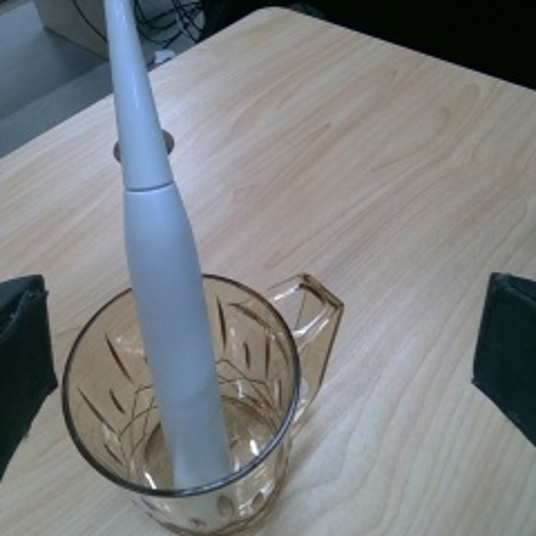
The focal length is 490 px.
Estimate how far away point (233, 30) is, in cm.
49.7
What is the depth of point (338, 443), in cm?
23.3
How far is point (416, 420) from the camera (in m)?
0.236
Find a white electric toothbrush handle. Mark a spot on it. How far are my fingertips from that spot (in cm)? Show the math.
Where the fingertips would meet: at (251, 300), depth: about 11.4 cm
White electric toothbrush handle: at (168, 293), depth: about 15.5 cm
Forward = object depth - fingertip depth = 15.5 - 11.4 = 4.1 cm
Right of the fingertips: about -2.3 cm
Down from the fingertips: about 0.1 cm
Distance = sqrt(forward^2 + right^2 + down^2) = sqrt(4.1^2 + (-2.3)^2 + 0.1^2) = 4.7 cm
